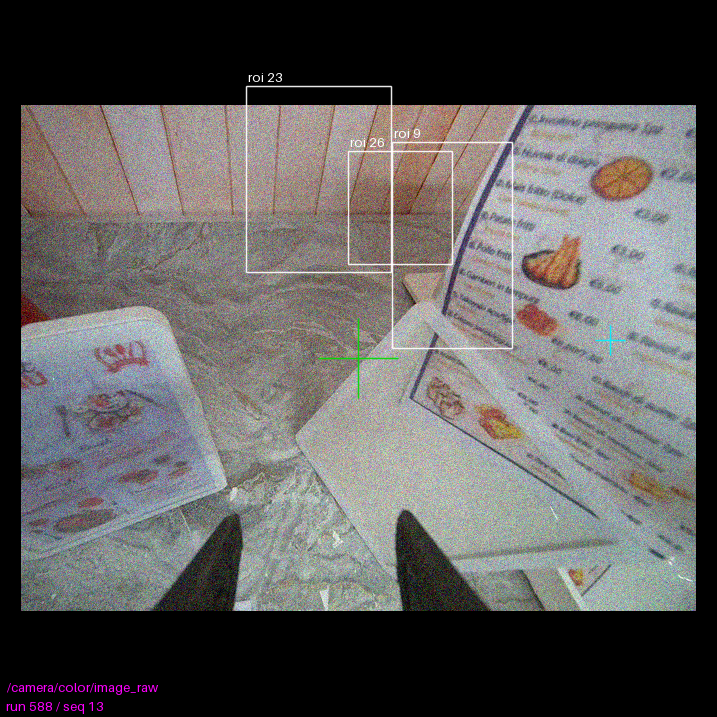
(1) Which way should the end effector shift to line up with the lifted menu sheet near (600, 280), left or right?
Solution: right
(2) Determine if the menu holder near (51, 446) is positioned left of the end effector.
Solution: Yes
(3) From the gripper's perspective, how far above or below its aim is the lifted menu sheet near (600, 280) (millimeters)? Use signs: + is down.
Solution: -65
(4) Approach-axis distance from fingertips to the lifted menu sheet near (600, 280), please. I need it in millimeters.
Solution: 51
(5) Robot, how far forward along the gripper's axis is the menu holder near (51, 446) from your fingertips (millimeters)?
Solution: 59
